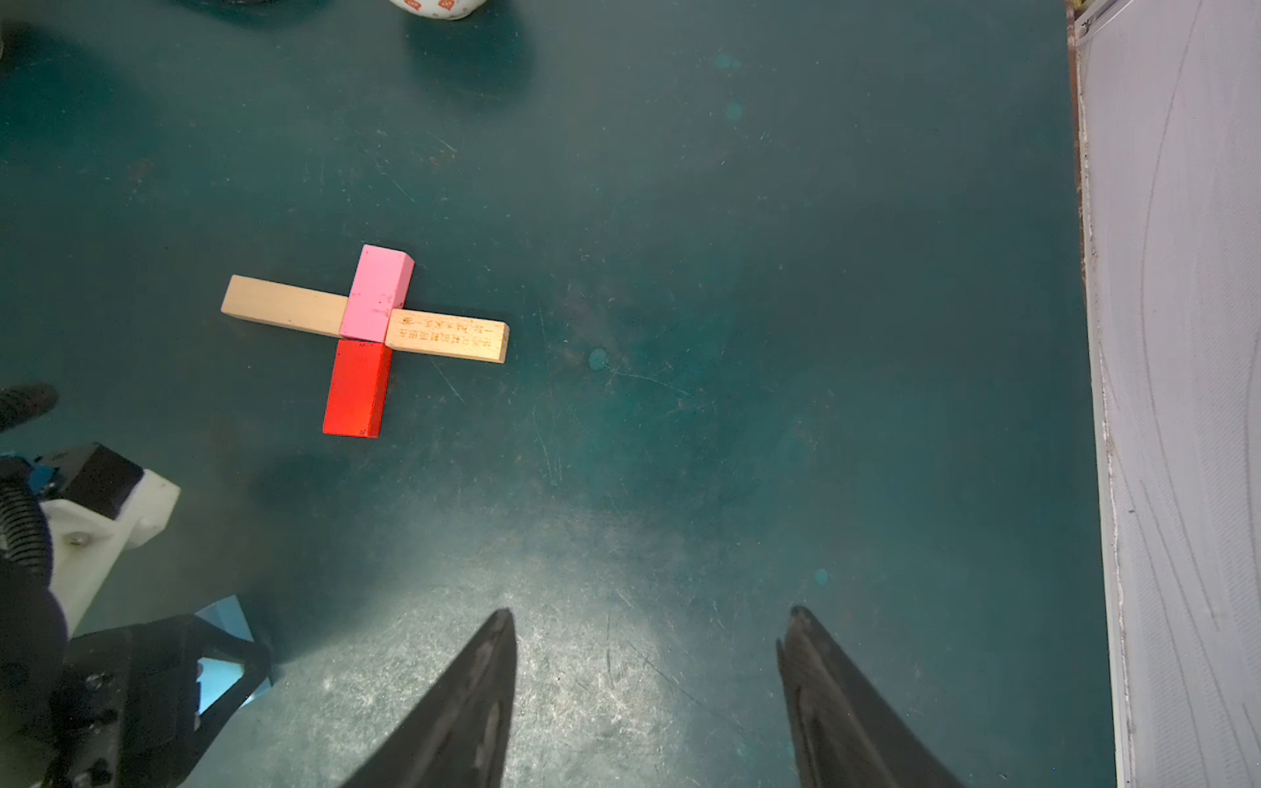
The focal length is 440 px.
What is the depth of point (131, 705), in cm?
16.9
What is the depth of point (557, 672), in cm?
29.0
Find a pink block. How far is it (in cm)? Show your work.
Pixel: (383, 277)
Edge pixels: (364, 340), (390, 250)
Apparent size = √((390 − 364)² + (340 − 250)²) = 94 px
Actual size ≈ 6.2 cm
Distance from the camera = focal length × actual size / apparent size = 440 × 6.2 / 94 = 29.0 cm
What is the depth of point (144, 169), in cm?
32.1
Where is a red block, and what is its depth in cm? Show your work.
Pixel: (361, 368)
Edge pixels: (350, 436), (365, 342)
Apparent size = √((365 − 350)² + (436 − 342)²) = 95 px
Actual size ≈ 6.0 cm
Distance from the camera = focal length × actual size / apparent size = 440 × 6.0 / 95 = 27.8 cm
